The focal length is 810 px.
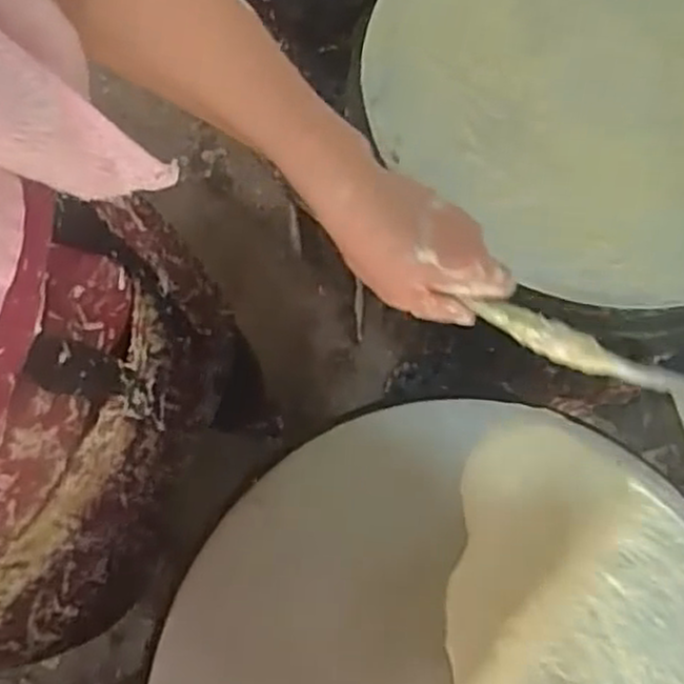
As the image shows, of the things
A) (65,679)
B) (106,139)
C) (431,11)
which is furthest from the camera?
(65,679)

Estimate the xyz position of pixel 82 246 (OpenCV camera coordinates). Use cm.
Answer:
(-15.2, -5.7, 47.5)

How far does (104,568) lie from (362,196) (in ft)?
1.44

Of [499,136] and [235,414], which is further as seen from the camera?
[235,414]

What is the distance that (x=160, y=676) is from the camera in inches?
21.08

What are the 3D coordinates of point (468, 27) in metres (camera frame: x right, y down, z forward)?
(0.106, -0.263, 0.644)

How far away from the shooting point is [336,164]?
0.43 metres

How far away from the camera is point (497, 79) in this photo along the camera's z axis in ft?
2.07

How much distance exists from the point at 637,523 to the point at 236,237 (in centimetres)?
107.3

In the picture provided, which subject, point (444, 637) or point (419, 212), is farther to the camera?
point (444, 637)

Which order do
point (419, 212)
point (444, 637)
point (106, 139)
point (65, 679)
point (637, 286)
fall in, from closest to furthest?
point (106, 139) → point (419, 212) → point (444, 637) → point (637, 286) → point (65, 679)

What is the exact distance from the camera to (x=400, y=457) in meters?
0.55

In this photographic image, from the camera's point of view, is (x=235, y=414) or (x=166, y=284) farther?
(x=235, y=414)

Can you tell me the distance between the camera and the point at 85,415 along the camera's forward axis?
0.51m

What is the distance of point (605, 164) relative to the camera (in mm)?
605

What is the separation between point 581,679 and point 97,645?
95.1 centimetres

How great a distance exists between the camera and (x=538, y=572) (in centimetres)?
51.4

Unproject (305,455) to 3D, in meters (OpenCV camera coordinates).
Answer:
(-0.024, 0.074, 0.557)

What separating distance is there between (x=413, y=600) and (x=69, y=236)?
308 millimetres

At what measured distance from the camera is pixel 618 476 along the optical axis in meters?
0.55

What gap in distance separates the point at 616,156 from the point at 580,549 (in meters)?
0.29

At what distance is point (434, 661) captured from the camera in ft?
1.69

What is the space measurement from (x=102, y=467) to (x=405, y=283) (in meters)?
0.26
